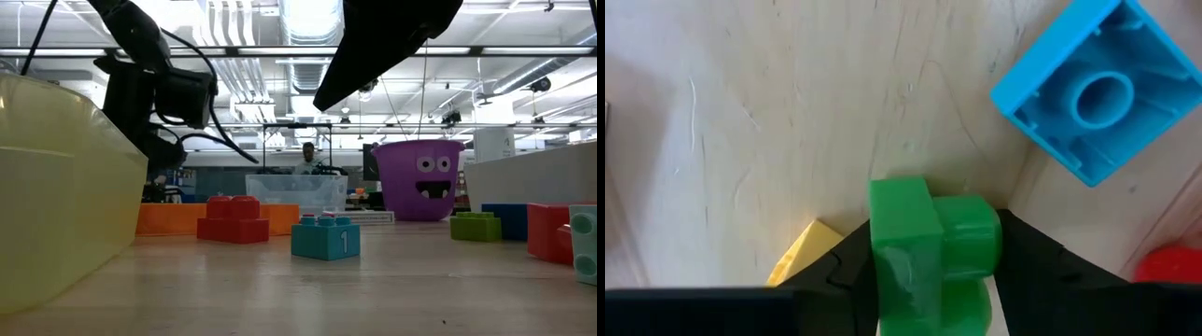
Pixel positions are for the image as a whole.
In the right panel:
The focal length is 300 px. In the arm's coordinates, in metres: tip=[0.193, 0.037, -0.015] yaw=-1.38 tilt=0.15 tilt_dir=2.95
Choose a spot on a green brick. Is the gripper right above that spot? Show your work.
Green brick: at (926, 248)
Going straight down, the gripper lands at: (934, 223)
Gap right in the picture ≈ -0.003 m
Gap up in the picture ≈ 0.016 m, after correcting for the viewing angle (in raw pixels, the point is below the landing spot)
Picture right, in the arm's axes = (cos(yaw), sin(yaw)) = (cos(-1.38), sin(-1.38)) = (0.190, -0.982)
Picture up, in the arm's axes = (-sin(yaw), cos(yaw)) = (0.982, 0.190)
Move = gap right × picture right + gap up × picture up = -0.003 × (0.190, -0.982) + 0.016 × (0.982, 0.190) = (0.015, 0.006) m
Goal = tip + move = (0.193, 0.037) + (0.015, 0.006) = (0.208, 0.043) m
Distance to move = √(0.015² + 0.006²) = 0.016 m
Lined up (within 0.02 m)? 0.016 < 0.02, so yes
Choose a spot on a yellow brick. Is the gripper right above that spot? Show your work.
Yellow brick: at (803, 254)
Going straight down, the gripper lands at: (934, 223)
Gap right in the picture ≈ -0.042 m
Gap up in the picture ≈ -0.002 m
Picture right, in the arm's axes = (cos(yaw), sin(yaw)) = (cos(-1.38), sin(-1.38)) = (0.190, -0.982)
Picture up, in the arm's axes = (-sin(yaw), cos(yaw)) = (0.982, 0.190)
Move = gap right × picture right + gap up × picture up = -0.042 × (0.190, -0.982) + (-0.002) × (0.982, 0.190) = (-0.010, 0.041) m
Goal = tip + move = (0.193, 0.037) + (-0.010, 0.041) = (0.183, 0.078) m
Distance to move = √((-0.010)² + 0.041²) = 0.042 m
Lined up (within 0.02 m)? 0.042 ≥ 0.02, so no
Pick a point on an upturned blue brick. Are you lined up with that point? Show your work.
Upturned blue brick: at (1090, 93)
Going straight down, the gripper lands at: (934, 223)
Gap right in the picture ≈ 0.035 m
Gap up in the picture ≈ 0.050 m
Picture right, in the arm's axes = (cos(yaw), sin(yaw)) = (cos(-1.38), sin(-1.38)) = (0.190, -0.982)
Picture up, in the arm's axes = (-sin(yaw), cos(yaw)) = (0.982, 0.190)
Move = gap right × picture right + gap up × picture up = 0.035 × (0.190, -0.982) + 0.050 × (0.982, 0.190) = (0.056, -0.025) m
Goal = tip + move = (0.193, 0.037) + (0.056, -0.025) = (0.249, 0.012) m
Distance to move = √(0.056² + (-0.025)²) = 0.061 m
Lined up (within 0.02 m)? 0.061 ≥ 0.02, so no
